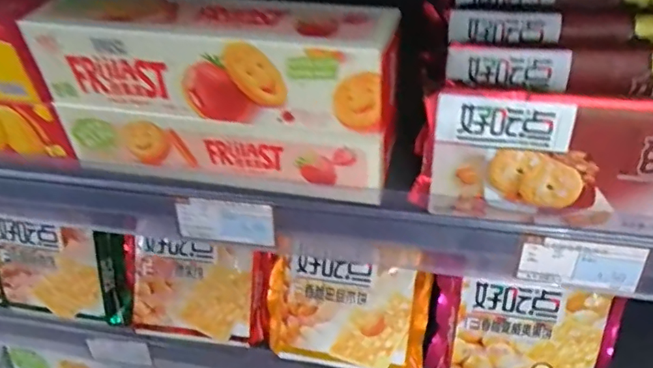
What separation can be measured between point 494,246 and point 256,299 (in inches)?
9.97

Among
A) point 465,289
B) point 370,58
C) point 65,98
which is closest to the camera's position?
point 370,58

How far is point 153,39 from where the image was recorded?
0.338m

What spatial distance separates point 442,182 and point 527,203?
5.4 centimetres

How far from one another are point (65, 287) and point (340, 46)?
40.5 centimetres

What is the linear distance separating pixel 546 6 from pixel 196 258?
0.372 m

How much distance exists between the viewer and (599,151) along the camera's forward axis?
1.014 ft

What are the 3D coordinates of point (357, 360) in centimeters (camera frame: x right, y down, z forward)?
(2.9, 16.5, 49.3)

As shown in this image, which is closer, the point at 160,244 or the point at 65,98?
the point at 65,98

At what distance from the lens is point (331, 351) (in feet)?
1.633

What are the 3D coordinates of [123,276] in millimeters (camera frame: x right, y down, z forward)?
(-207, 96, 553)

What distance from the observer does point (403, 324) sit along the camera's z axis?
47.9 centimetres

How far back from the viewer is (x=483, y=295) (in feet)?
1.476

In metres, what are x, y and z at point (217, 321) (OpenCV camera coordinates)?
(-0.106, 0.135, 0.523)

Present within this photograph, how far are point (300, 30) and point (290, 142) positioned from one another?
0.070 metres

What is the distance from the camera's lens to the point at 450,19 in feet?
1.302

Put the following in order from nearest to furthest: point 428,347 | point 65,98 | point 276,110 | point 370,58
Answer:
point 370,58
point 276,110
point 65,98
point 428,347

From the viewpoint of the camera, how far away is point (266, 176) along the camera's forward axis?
374mm

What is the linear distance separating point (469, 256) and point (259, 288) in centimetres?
23.0

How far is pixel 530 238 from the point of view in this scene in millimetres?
349

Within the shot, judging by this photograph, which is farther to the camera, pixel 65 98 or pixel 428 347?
pixel 428 347

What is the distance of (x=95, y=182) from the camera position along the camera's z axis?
1.337 feet

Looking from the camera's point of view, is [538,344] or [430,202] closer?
[430,202]
